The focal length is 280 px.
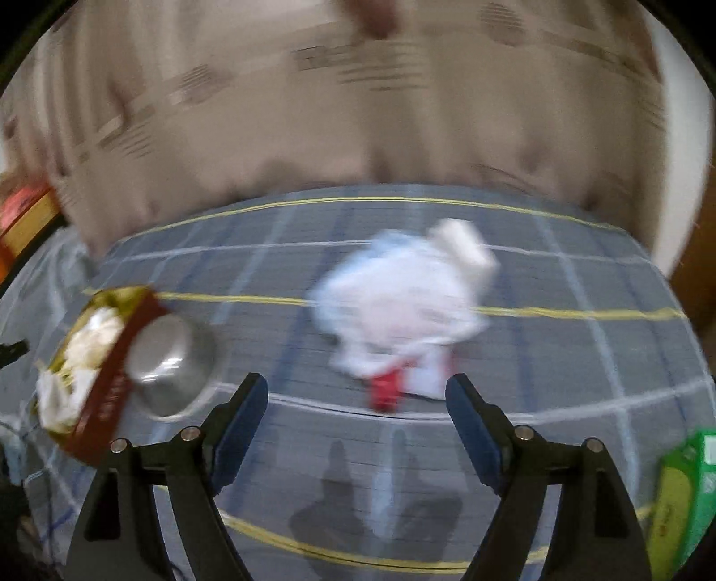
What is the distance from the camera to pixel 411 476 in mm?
153

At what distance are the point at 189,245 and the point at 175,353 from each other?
0.302 metres

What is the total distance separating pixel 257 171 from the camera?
17.19 inches

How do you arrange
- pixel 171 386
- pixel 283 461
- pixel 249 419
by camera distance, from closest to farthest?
pixel 249 419 → pixel 283 461 → pixel 171 386

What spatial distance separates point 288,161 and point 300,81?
0.147 meters

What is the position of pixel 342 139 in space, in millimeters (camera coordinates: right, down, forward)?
(-22, -264, 387)

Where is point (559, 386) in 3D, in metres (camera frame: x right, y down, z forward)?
(0.168, 0.069, 0.175)

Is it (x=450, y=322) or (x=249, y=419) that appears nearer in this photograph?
(x=249, y=419)

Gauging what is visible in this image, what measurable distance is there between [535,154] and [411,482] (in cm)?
49.2

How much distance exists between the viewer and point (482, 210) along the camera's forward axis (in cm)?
37.0

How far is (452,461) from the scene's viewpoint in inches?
6.10

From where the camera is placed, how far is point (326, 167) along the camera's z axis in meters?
0.428

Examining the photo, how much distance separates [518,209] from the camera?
14.37 inches

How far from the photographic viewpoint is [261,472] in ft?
0.534

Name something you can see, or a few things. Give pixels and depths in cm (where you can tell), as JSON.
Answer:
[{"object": "green packet", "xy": [685, 501]}, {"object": "beige curtain", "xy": [358, 111], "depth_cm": 34.6}, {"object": "round silver lid", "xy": [172, 362], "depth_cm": 19.8}]

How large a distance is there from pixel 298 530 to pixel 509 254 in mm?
350

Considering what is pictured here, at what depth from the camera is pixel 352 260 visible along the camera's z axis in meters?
0.256

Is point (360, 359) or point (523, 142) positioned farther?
point (523, 142)
